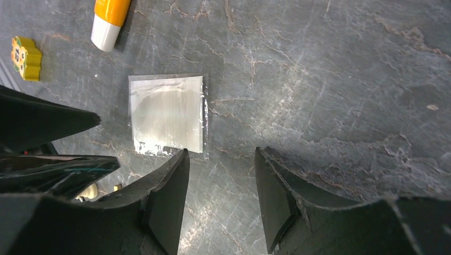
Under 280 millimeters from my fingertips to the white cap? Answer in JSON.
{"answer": true}
